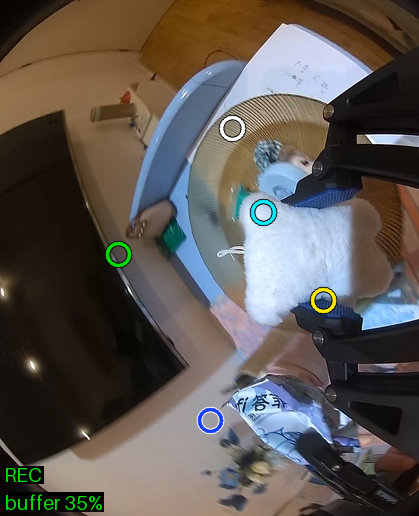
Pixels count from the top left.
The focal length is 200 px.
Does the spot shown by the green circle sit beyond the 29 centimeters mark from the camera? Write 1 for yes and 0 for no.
1

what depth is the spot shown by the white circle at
21.3 centimeters.

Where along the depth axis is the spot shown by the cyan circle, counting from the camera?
Close to 9.8 centimeters.

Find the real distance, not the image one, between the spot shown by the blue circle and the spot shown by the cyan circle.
My estimate is 53.8 centimeters.

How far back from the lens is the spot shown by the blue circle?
Maybe 38.7 centimeters.

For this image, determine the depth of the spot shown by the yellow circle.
9.2 centimeters or so.

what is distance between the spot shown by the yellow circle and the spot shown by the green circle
I get 50.2 centimeters.

